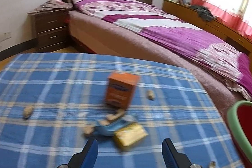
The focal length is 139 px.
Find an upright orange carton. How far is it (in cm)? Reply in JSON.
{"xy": [122, 91], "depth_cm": 21.7}
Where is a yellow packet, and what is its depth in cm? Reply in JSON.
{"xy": [131, 135], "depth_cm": 19.2}
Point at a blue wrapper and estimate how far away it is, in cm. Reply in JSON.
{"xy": [110, 128], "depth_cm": 19.9}
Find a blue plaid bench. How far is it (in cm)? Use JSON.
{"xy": [43, 100], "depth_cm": 21.6}
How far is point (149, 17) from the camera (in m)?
1.341
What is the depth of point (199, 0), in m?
2.260
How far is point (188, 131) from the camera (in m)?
0.239
